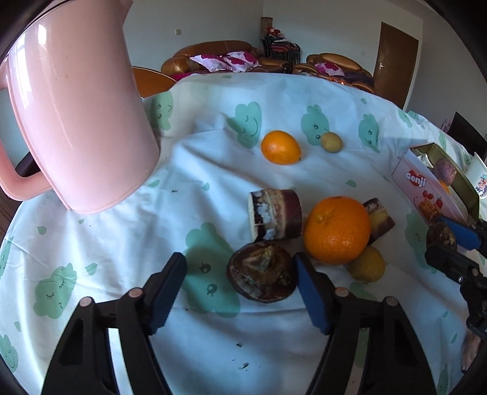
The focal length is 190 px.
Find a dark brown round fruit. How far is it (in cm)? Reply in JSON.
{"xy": [261, 272], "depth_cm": 9.6}
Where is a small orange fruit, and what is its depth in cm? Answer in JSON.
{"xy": [279, 147], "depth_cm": 16.7}
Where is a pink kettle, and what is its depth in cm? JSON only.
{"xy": [99, 172], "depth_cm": 13.0}
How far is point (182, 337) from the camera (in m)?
0.086
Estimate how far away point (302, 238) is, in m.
0.128
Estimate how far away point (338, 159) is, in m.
0.192
